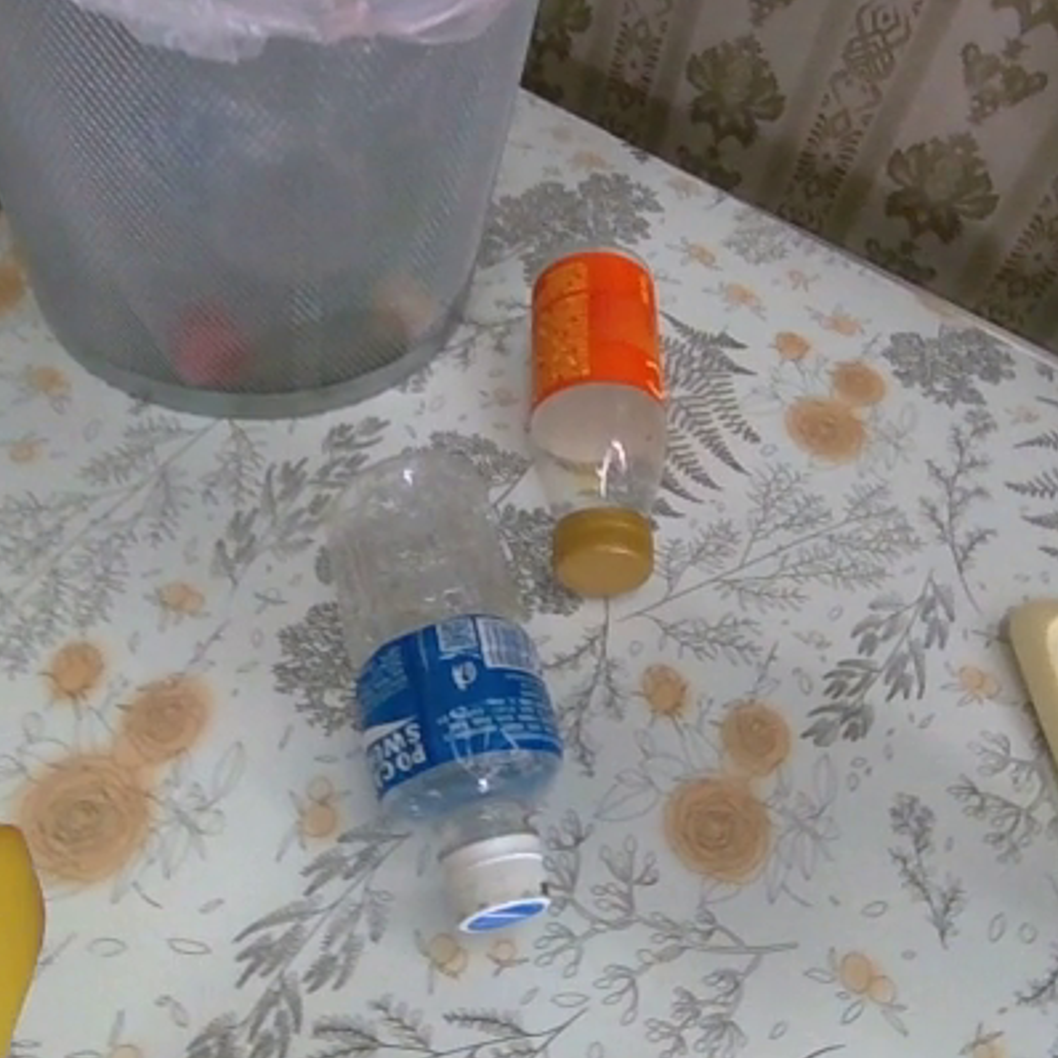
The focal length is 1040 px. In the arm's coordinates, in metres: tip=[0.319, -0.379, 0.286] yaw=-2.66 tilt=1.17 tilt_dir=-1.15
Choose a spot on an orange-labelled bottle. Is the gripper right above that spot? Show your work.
Orange-labelled bottle: at (602, 418)
Spot straight below the gripper: below the picture
Error right in the picture ≈ 0.055 m
Error up in the picture ≈ 0.265 m
Picture right, in the arm's axes = (cos(yaw), sin(yaw)) = (cos(-2.66), sin(-2.66)) = (-0.886, -0.463)
Picture up, in the arm's axes = (-sin(yaw), cos(yaw)) = (0.463, -0.886)
Move = error right · picture right + error up · picture up = 0.055 · (-0.886, -0.463) + 0.265 · (0.463, -0.886) = (0.074, -0.260) m
New position = tip + move = (0.319, -0.379) + (0.074, -0.260) = (0.393, -0.639) m
Length of the move = √(0.074² + (-0.260)²) = 0.270 m
Lined up (within 0.02 m)? 0.270 ≥ 0.02, so no
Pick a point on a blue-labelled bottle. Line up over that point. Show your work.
Blue-labelled bottle: at (453, 700)
Spot straight below the gripper: below the picture
Error right in the picture ≈ -0.001 m
Error up in the picture ≈ 0.126 m
Picture right, in the arm's axes = (cos(yaw), sin(yaw)) = (cos(-2.66), sin(-2.66)) = (-0.886, -0.463)
Picture up, in the arm's axes = (-sin(yaw), cos(yaw)) = (0.463, -0.886)
Move = error right · picture right + error up · picture up = -0.001 · (-0.886, -0.463) + 0.126 · (0.463, -0.886) = (0.059, -0.111) m
New position = tip + move = (0.319, -0.379) + (0.059, -0.111) = (0.378, -0.490) m
Length of the move = √(0.059² + (-0.111)²) = 0.126 m
Already lined up (within 0.02 m)? 0.126 ≥ 0.02, so no
